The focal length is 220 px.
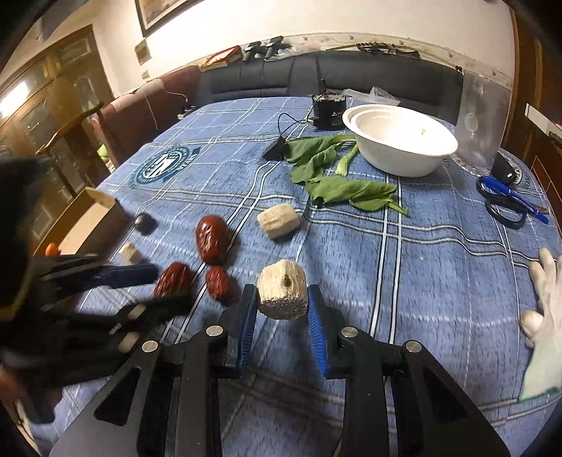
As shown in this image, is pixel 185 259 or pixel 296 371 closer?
pixel 296 371

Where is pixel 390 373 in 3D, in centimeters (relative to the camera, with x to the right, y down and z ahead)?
(4.0, 5.0, 5.9)

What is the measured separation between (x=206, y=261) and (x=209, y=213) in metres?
0.070

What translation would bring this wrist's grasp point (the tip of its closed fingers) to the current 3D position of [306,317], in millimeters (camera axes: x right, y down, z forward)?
(18, 20, 9)

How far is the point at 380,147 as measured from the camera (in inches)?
7.38

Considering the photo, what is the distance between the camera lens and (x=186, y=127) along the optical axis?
0.448 m

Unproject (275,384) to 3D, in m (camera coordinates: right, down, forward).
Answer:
(-0.002, 0.094, 0.113)

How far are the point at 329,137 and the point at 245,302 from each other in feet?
0.791

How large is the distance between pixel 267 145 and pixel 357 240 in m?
0.208

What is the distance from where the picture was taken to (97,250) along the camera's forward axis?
20.9 cm

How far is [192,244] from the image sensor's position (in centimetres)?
20.0

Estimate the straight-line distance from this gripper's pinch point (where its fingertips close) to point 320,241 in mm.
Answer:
68

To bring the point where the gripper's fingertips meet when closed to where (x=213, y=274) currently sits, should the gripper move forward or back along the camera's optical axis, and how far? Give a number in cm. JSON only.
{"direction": "forward", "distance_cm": 2.6}

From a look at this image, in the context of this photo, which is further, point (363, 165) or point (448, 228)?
point (363, 165)

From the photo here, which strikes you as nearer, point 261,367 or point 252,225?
point 261,367

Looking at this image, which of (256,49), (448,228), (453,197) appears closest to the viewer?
(448,228)

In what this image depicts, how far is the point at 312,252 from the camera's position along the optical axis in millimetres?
173

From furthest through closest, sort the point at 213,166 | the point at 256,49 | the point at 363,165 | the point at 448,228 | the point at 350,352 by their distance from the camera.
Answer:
the point at 256,49
the point at 213,166
the point at 363,165
the point at 448,228
the point at 350,352

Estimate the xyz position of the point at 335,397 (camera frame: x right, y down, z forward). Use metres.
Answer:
(0.034, 0.098, 0.100)

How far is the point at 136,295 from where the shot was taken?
0.559 ft

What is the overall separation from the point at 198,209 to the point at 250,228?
0.252 feet

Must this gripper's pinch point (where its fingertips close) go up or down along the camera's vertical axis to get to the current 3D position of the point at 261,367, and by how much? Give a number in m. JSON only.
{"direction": "down", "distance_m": 0.050}

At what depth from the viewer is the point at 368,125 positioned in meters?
0.243

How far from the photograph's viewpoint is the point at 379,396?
4.2 cm

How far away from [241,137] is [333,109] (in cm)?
16.1

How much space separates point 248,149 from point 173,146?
202mm

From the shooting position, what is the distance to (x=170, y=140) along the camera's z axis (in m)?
0.419
